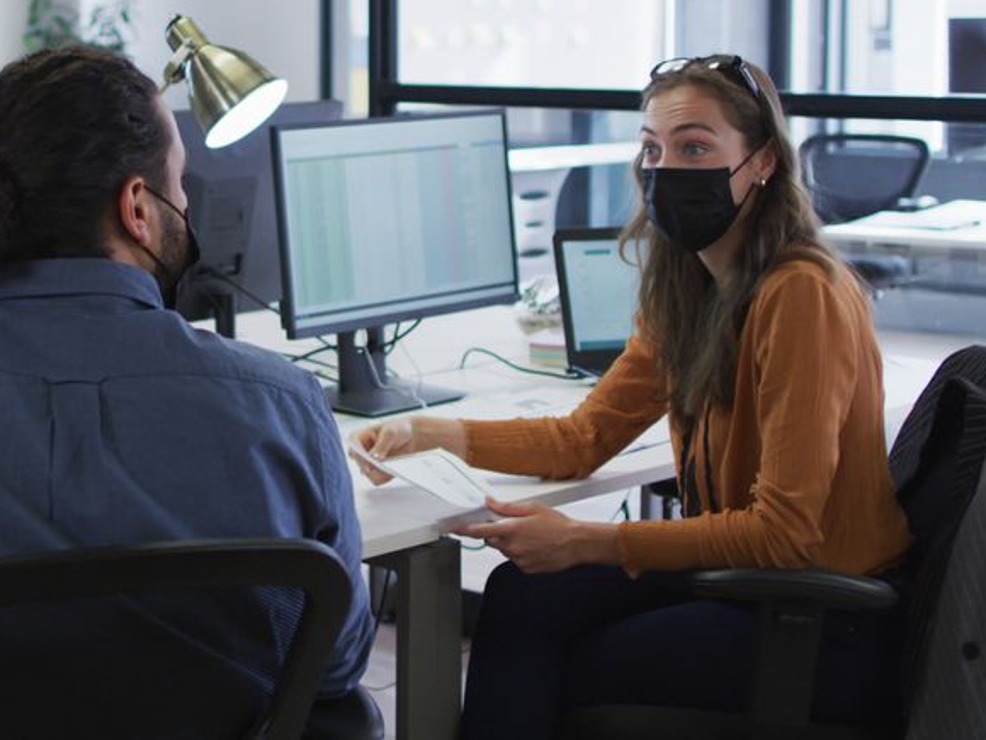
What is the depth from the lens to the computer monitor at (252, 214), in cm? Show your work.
Edge pixels: (274, 116), (274, 307)
Actual size across the view: about 32.2 cm
Size in pixels = 307 - 116 = 191 px
Focal length: about 1730 px
Distance from the camera = focal length * actual size / size in pixels = 1730 * 32.2 / 191 = 291.7 cm
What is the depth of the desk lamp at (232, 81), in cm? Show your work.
Edge pixels: (165, 28), (278, 109)
Actual size across the view: about 19.5 cm
Size in pixels = sqrt((278 - 165)^2 + (109 - 28)^2) = 139 px
Distance from the camera = focal length * actual size / size in pixels = 1730 * 19.5 / 139 = 242.7 cm
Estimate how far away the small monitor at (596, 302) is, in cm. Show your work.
Edge pixels: (587, 227), (602, 374)
Actual size across the view: about 24.0 cm
Size in pixels = sqrt((602 - 587)^2 + (374 - 227)^2) = 148 px
Distance from the camera = focal length * actual size / size in pixels = 1730 * 24.0 / 148 = 280.5 cm
